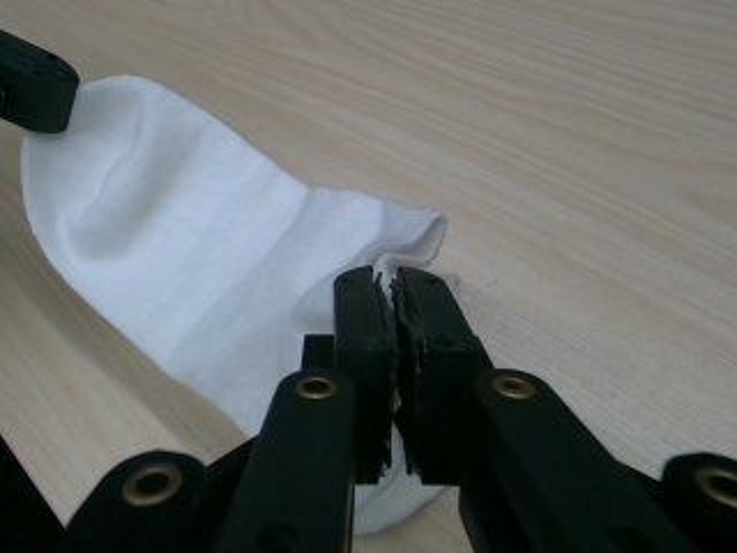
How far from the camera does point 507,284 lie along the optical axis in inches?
7.63

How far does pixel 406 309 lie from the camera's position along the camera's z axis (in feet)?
0.30

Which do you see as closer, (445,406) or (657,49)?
(445,406)

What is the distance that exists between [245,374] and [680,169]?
19.5 cm

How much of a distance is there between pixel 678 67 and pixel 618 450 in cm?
19.2

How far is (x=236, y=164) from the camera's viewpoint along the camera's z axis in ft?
0.60

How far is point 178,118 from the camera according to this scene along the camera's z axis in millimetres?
178

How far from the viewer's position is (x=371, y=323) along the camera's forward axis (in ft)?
0.28

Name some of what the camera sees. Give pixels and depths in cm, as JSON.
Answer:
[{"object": "sock", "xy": [143, 192], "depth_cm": 17.6}]

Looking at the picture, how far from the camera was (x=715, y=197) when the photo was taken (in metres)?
0.21

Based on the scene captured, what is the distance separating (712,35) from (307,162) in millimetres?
213

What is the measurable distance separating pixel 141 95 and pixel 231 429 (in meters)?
0.12

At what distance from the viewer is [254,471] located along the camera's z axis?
5.5 cm

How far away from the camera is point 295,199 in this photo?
0.18m

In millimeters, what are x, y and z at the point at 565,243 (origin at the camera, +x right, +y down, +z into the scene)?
(77, -13, 201)

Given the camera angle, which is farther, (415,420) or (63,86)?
(63,86)

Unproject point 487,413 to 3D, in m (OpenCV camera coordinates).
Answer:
(0.015, 0.018, 0.067)

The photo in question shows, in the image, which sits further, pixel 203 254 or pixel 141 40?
pixel 141 40
